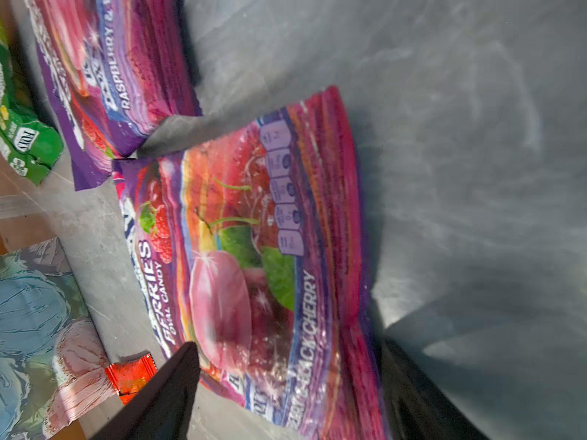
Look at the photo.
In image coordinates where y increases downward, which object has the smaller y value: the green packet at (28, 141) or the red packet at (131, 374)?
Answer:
the green packet
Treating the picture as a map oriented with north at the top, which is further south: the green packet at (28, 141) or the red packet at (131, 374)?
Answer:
the red packet
